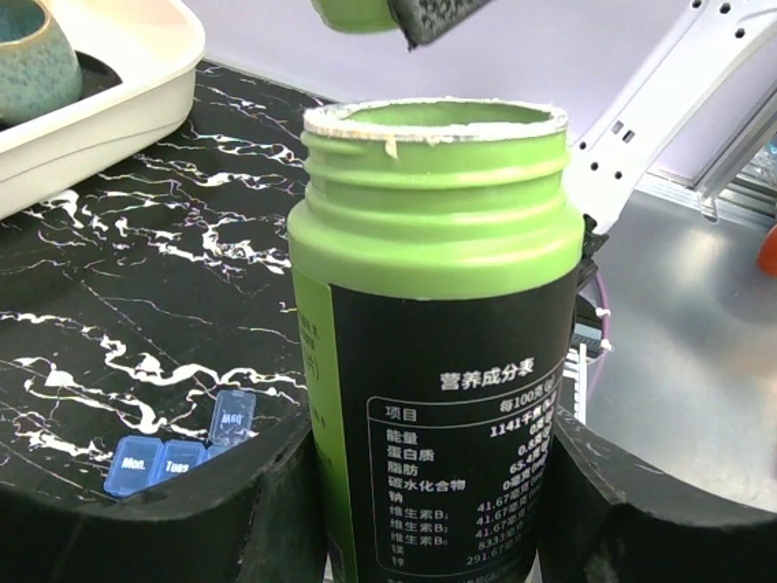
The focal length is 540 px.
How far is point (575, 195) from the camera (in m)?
0.396
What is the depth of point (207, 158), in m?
0.550
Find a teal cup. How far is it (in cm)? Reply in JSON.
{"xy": [41, 74], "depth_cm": 46.9}
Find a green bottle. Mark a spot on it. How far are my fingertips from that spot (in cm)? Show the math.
Where the fingertips would meet: pixel (432, 402), depth ≈ 14.9 cm
Green bottle: pixel (435, 231), depth ≈ 7.1 cm
Ahead = object depth − fingertip depth = 7.1 − 14.9 = -7.8 cm
Right of the fingertips ≈ 0.1 cm
Down from the fingertips ≈ -3.3 cm
Straight-line distance = √(ahead² + right² + down²) = √((-7.8)² + 0.1² + (-3.3)²) = 8.5 cm
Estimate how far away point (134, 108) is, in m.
0.474
